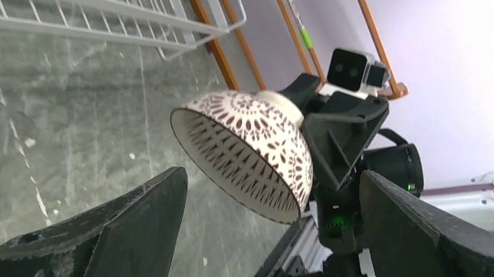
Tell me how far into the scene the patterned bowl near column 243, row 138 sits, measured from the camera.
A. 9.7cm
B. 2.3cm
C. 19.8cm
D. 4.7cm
C
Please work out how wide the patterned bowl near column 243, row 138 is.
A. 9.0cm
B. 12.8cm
A
